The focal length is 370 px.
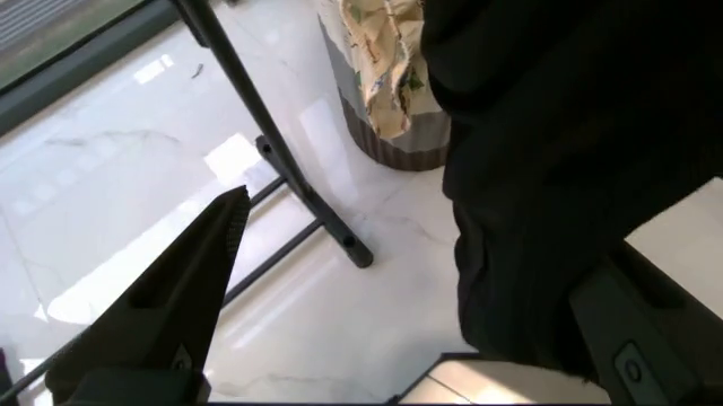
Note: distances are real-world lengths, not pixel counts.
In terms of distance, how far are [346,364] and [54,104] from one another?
1.134 meters

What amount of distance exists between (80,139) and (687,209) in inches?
58.31

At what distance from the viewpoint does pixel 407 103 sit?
1.506ft

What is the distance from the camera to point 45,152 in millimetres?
1035

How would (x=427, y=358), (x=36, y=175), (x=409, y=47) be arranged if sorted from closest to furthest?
(x=409, y=47), (x=427, y=358), (x=36, y=175)

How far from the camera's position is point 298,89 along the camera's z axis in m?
1.020

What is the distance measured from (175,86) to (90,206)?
1.347 feet

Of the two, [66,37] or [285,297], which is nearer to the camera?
[285,297]

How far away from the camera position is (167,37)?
115.2cm

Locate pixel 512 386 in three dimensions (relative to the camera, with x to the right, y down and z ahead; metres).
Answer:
(0.175, 0.205, 0.412)

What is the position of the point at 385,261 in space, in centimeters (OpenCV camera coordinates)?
(5.9, 11.7, 76.6)

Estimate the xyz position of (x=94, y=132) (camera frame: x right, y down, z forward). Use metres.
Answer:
(-0.752, -0.207, 1.043)

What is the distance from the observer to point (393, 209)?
81.4cm

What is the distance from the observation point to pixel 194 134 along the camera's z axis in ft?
3.267

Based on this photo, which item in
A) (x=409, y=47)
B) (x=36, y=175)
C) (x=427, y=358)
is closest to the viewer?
(x=409, y=47)

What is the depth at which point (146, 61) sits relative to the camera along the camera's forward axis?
3.714 feet

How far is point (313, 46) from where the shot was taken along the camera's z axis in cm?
107.9

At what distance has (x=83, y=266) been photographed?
87.3 centimetres

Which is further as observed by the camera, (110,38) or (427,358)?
(110,38)

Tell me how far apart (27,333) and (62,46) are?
79.3cm

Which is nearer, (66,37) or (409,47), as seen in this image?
(409,47)

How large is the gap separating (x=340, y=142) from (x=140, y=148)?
1.825ft

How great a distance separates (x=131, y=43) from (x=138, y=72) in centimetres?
9.9
